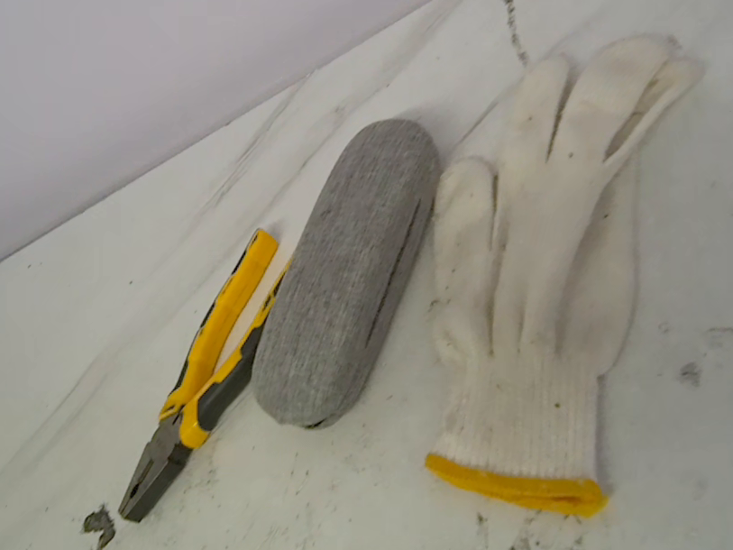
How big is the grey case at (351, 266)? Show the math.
Physical size ≈ 15.6 cm
Endpoints: (286, 423), (412, 120)
Apparent size = √((412 − 286)² + (423 − 120)²) = 328 px
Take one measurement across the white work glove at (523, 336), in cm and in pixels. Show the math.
Physical size ≈ 18.9 cm
Endpoints: (489, 495), (582, 71)
Apparent size = √((582 − 489)² + (495 − 71)²) = 434 px
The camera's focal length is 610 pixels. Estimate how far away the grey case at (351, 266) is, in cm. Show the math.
Distance from the camera = focal length × physical size ÷ apparent size = 610 × 15.6 ÷ 328 = 29.0 cm
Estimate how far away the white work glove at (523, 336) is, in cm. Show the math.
Distance from the camera = focal length × physical size ÷ apparent size = 610 × 18.9 ÷ 434 = 26.6 cm
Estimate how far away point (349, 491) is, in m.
0.284
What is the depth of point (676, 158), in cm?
26.2
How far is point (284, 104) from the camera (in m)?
0.446
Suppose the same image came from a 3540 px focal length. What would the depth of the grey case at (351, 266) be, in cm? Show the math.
Distance from the camera = focal length × physical size ÷ apparent size = 3540 × 15.6 ÷ 328 = 168.4 cm
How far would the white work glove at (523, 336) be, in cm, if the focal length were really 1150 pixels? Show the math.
Distance from the camera = focal length × physical size ÷ apparent size = 1150 × 18.9 ÷ 434 = 50.1 cm
